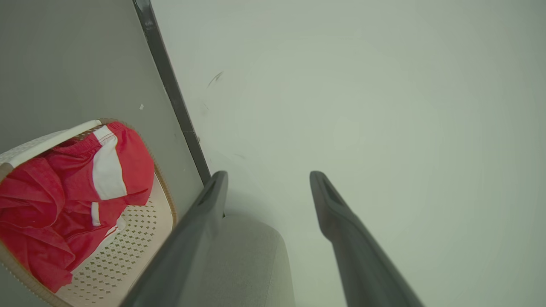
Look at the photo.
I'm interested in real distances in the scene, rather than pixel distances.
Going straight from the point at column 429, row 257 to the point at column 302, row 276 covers 57.0cm.
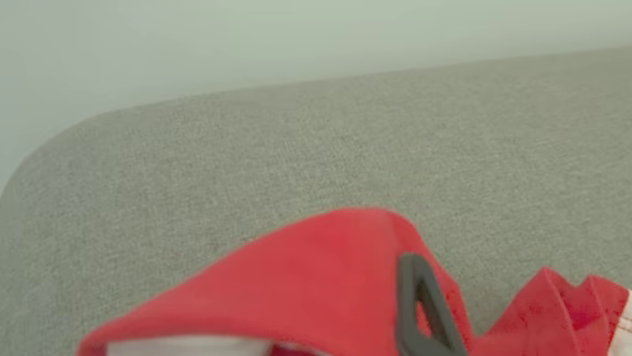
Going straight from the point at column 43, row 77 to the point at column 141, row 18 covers 9.9cm.
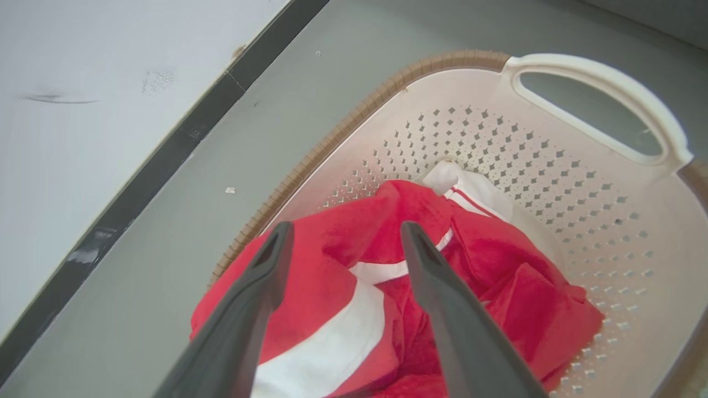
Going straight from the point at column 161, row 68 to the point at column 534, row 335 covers 46.5cm.
